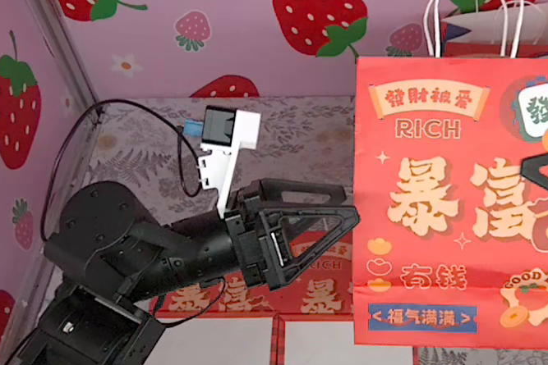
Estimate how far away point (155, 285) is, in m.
0.496
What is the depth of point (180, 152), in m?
0.515
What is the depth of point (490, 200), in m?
0.541
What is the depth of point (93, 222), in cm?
43.0
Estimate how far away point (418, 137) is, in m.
0.545
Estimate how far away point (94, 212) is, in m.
0.435
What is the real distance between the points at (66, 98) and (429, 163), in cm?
91.8
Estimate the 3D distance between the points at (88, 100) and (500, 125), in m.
0.971
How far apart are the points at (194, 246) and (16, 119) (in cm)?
68.1
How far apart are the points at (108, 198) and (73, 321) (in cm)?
10.8
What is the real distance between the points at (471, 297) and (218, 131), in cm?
27.0
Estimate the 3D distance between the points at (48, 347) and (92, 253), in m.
0.104
